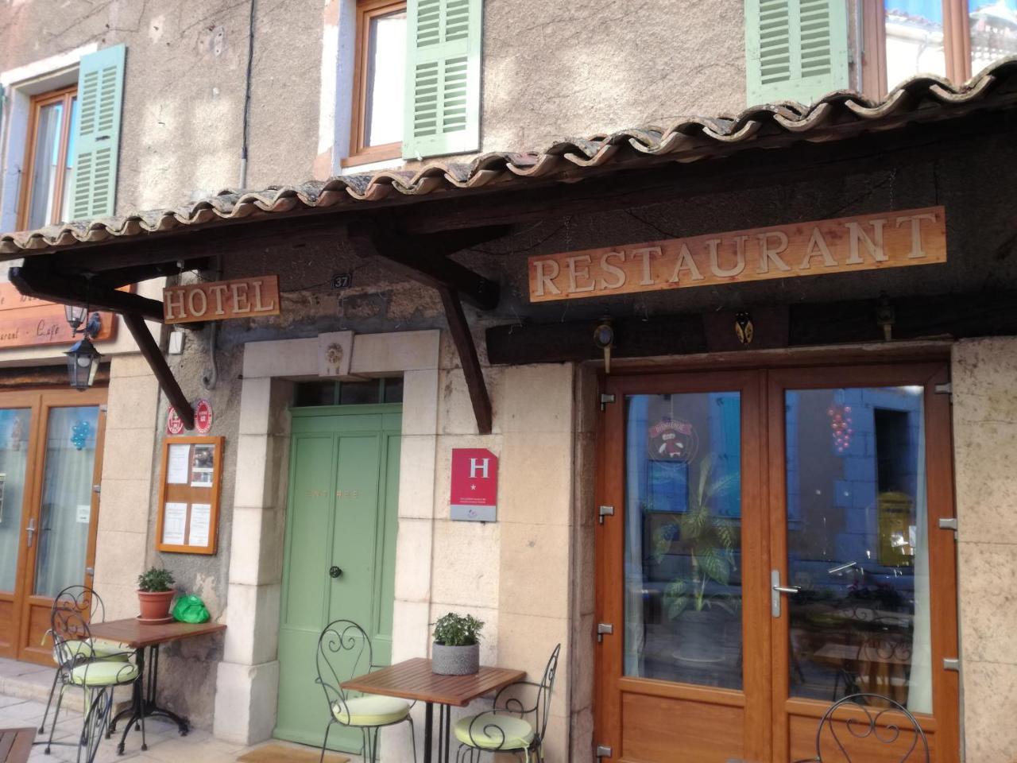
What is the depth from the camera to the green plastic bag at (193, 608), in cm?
551.6
